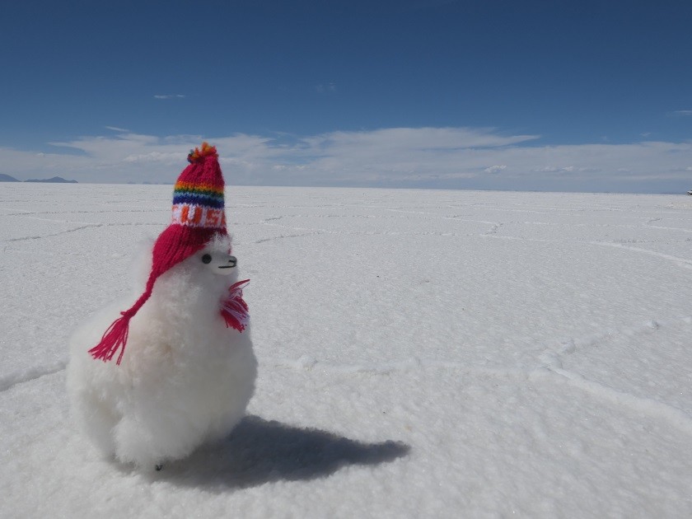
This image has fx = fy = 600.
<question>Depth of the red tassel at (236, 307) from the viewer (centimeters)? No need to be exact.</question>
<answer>37</answer>
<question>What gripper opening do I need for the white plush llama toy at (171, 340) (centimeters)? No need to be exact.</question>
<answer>10</answer>
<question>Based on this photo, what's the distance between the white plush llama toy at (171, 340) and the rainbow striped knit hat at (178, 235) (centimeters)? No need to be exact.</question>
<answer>6</answer>
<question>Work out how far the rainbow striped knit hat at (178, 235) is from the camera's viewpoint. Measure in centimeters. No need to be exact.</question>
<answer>35</answer>
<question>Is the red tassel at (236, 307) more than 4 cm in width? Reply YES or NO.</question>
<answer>NO.</answer>
